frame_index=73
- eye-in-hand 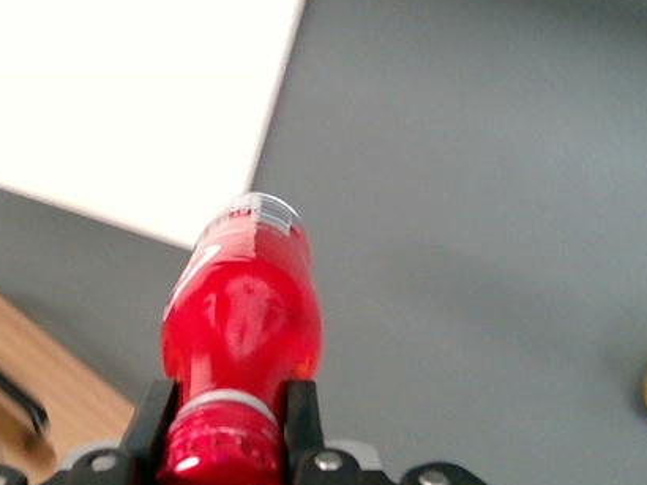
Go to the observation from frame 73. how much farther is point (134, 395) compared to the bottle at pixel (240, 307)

43.4 centimetres behind.

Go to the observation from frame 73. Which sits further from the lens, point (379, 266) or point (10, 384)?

It's point (379, 266).

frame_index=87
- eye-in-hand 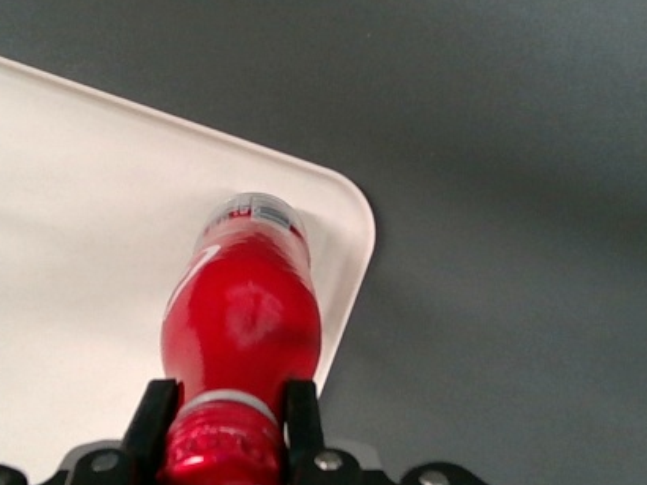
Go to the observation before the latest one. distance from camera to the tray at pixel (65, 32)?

Close to 49.9 centimetres.

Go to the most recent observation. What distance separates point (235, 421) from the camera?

Roughly 11.6 centimetres from the viewpoint.

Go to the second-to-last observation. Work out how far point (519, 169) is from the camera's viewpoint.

Roughly 53.1 centimetres.

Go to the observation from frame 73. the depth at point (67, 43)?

50.1 centimetres or so.

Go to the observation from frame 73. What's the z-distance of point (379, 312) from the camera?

Close to 56.4 centimetres.

